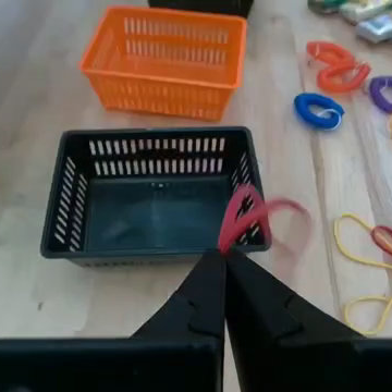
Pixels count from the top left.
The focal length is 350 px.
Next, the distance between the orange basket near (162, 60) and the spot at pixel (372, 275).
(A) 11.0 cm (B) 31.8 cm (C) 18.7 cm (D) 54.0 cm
(B)

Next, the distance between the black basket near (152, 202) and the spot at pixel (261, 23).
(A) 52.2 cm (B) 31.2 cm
(B)

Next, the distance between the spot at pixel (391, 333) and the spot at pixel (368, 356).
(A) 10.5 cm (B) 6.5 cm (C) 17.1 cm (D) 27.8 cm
(D)

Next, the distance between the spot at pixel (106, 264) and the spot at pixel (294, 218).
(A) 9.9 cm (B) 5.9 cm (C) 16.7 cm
(C)

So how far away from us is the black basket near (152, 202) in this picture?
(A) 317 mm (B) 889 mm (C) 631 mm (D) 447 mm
(A)

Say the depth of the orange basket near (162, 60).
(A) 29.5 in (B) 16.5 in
(B)

